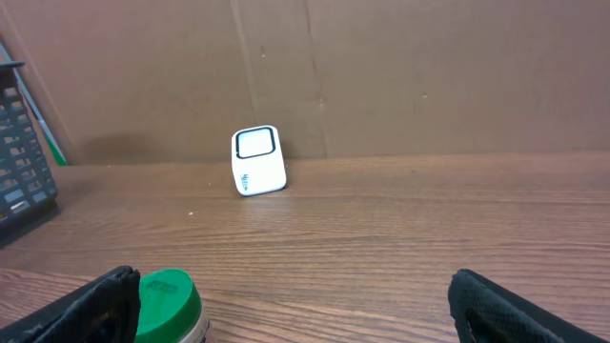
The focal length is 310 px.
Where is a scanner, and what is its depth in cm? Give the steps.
Position in the image: (257, 161)
Opposite edges: (232, 165), (282, 155)
Size in pixels = √((282 - 232)² + (165 - 155)²) = 51 px
Physical size ≈ 8.9 cm
Distance from the camera = focal length · physical size / size in pixels = 310 · 8.9 / 51 = 54.1 cm
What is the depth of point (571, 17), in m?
0.443
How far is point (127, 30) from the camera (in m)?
0.667
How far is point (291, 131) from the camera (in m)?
0.657
